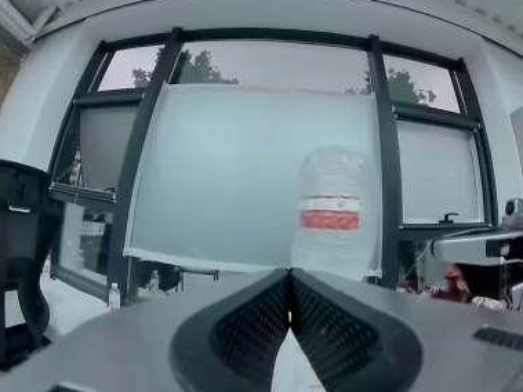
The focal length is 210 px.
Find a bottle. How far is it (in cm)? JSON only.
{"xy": [337, 233], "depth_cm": 56.9}
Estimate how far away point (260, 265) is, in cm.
113.8
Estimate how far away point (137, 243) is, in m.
1.151
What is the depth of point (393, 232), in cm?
110.6
